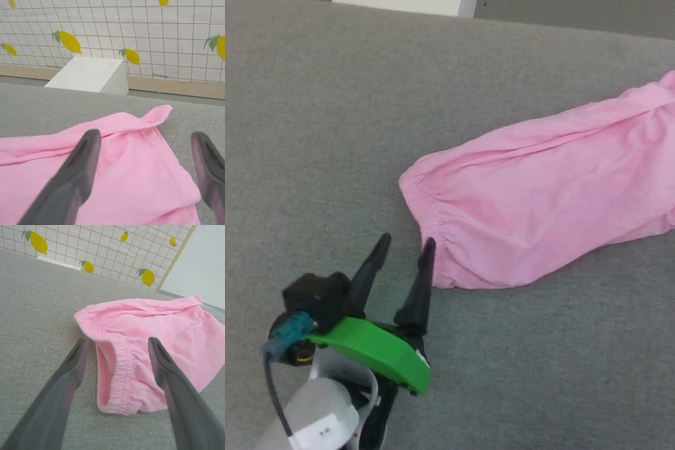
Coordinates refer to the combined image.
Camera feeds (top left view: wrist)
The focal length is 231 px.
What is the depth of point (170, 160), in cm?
23.2
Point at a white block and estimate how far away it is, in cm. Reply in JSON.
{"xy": [88, 75], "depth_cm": 82.9}
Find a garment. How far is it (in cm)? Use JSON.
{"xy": [137, 182], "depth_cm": 21.1}
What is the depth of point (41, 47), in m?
0.99
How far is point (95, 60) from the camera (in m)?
0.91
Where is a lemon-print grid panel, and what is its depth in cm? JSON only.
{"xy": [137, 5], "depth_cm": 72.9}
